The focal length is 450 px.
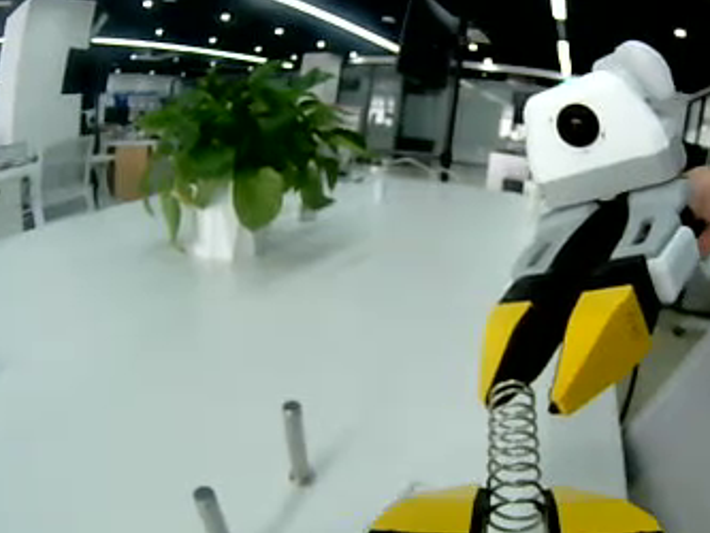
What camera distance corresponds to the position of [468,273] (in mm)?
674

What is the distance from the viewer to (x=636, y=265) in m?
0.142

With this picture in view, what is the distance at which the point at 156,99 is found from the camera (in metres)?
5.626

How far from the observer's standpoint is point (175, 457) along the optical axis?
282mm

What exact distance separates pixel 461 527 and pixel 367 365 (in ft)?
1.100

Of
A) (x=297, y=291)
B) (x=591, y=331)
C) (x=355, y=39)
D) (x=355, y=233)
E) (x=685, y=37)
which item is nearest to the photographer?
(x=591, y=331)

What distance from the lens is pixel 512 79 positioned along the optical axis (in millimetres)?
5563

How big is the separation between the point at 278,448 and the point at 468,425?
0.144 meters

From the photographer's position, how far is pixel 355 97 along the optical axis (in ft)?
20.845

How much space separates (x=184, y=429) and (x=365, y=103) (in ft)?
21.305

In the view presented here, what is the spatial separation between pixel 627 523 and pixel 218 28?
22.764ft

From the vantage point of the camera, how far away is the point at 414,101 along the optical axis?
19.607 feet

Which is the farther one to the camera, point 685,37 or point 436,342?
point 685,37

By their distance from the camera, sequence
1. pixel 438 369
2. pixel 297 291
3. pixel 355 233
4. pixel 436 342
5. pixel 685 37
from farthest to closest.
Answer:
1. pixel 685 37
2. pixel 355 233
3. pixel 297 291
4. pixel 436 342
5. pixel 438 369

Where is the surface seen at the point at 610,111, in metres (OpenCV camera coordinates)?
(0.113, -0.075, 0.177)

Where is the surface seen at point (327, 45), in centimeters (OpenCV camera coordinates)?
(-60.9, -321.3, 617.5)

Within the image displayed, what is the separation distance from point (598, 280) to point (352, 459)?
21.0 centimetres

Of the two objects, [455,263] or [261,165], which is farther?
[455,263]

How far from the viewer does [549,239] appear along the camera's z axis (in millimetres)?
200

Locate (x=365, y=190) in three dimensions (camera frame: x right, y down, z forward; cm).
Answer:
(2.8, -23.6, 141.3)

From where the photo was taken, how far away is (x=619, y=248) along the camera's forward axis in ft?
0.520

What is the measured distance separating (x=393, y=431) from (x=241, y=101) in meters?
0.477

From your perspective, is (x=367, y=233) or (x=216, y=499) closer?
(x=216, y=499)
